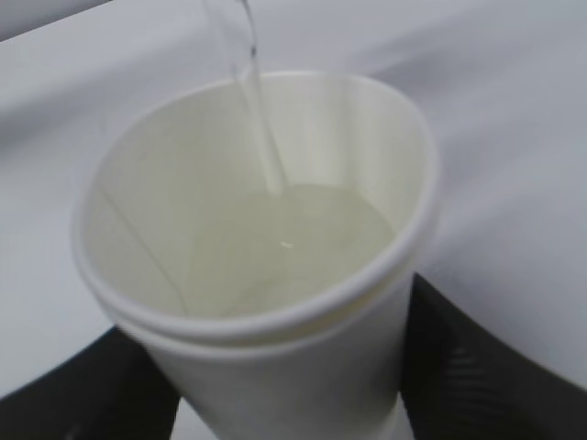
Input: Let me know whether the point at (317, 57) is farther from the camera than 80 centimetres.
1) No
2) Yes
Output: 1
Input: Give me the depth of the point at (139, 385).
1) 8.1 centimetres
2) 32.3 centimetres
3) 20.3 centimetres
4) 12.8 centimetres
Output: 1
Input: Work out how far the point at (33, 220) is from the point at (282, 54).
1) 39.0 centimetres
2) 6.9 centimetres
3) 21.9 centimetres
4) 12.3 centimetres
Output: 3
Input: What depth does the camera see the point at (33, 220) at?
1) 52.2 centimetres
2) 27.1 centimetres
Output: 2
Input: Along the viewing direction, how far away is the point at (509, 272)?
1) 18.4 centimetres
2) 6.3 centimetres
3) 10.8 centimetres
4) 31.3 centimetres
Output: 1
